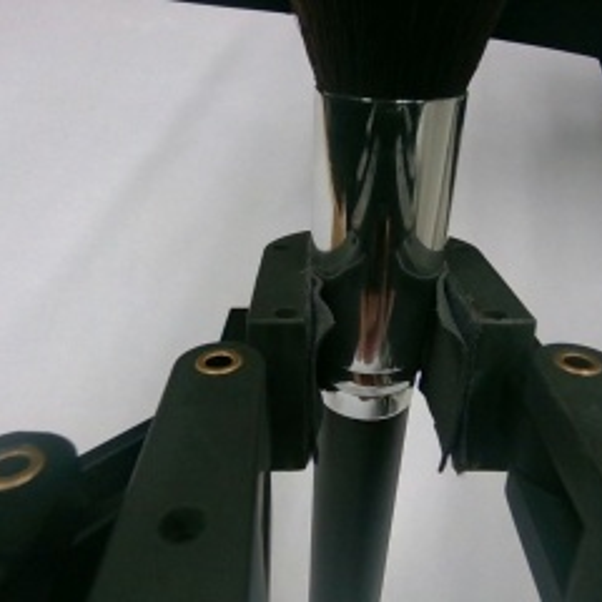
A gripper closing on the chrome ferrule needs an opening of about 21 millimetres.
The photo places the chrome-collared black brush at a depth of 69 millimetres.
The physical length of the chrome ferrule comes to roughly 51 millimetres.
